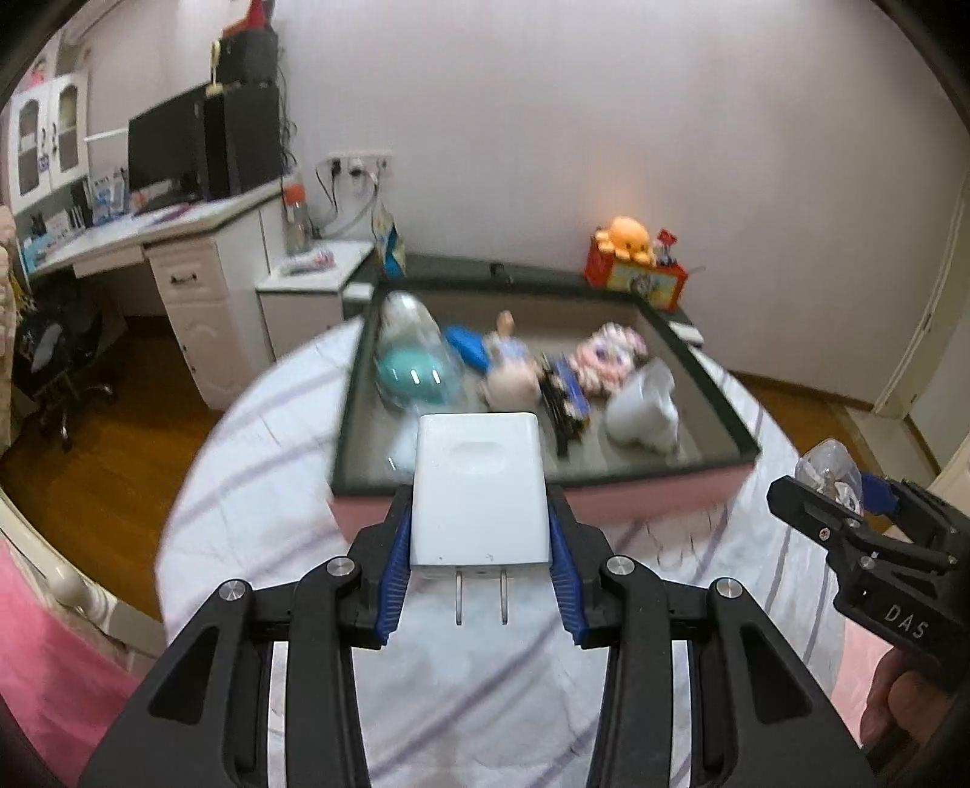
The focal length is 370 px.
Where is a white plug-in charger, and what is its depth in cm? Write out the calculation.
Position in the image: (478, 491)
Opposite edges: (411, 520), (548, 516)
Span in pixels = √((548 − 411)² + (520 − 516)²) = 137 px
Actual span ≈ 3.9 cm
Distance from the camera = focal length × actual span ÷ span in pixels = 370 × 3.9 ÷ 137 = 10.5 cm
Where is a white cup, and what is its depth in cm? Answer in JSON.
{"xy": [645, 406], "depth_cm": 24.1}
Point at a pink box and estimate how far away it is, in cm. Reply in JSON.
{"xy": [660, 491], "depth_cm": 20.5}
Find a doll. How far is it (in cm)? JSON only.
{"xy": [509, 370], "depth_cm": 26.2}
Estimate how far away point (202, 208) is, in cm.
77.5
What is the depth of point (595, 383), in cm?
30.1
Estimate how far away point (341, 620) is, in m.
0.06
